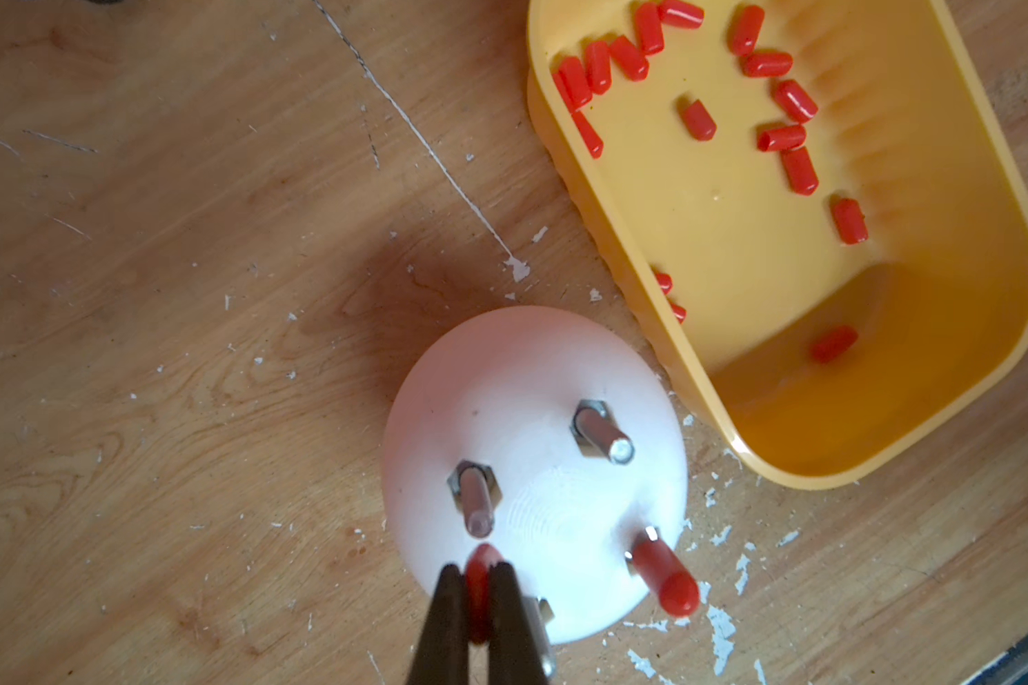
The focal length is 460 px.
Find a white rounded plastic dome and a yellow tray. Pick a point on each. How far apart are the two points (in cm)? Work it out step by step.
White rounded plastic dome: at (492, 392), depth ≈ 15.4 cm
Yellow tray: at (695, 210), depth ≈ 25.1 cm
Offset in the image plane ≈ 13.8 cm
Depth offset = 25.1 - 15.4 = 9.7 cm
Straight-line distance = √(offset in the image plane² + depth offset²) = √(13.8² + 9.7²) = 16.9 cm
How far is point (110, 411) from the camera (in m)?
0.23
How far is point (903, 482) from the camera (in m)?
0.27
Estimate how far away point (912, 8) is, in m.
0.20
